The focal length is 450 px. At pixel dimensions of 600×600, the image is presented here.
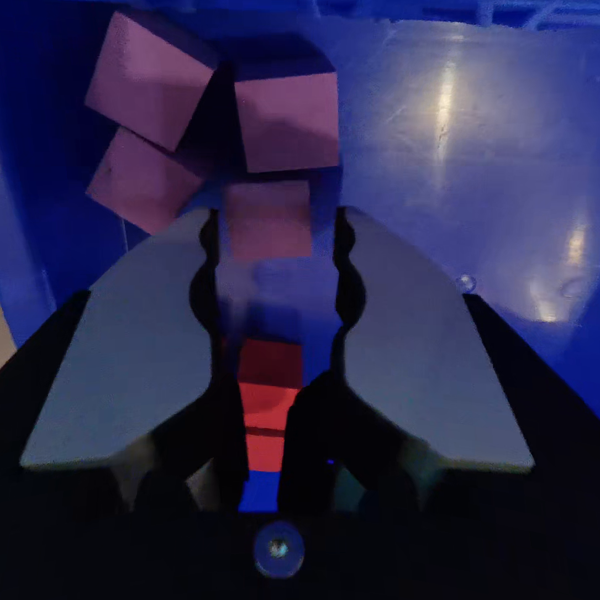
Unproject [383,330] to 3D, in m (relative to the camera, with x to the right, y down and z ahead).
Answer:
(0.015, 0.005, 0.087)

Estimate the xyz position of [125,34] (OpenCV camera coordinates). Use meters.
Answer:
(-0.041, -0.063, 0.095)

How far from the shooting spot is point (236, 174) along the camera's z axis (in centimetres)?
14.4

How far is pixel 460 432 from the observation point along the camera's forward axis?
71 mm

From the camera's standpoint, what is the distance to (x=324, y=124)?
112mm

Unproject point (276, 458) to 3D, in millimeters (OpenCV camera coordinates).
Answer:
(-11, 66, 203)

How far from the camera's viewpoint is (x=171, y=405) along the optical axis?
7.2 centimetres

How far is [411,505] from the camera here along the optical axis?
0.062 m

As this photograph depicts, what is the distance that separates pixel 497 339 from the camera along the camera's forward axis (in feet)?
0.284

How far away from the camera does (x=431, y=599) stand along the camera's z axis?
0.052 m

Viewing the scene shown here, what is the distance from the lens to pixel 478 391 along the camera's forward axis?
3.05 inches

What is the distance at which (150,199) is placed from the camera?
0.124 m
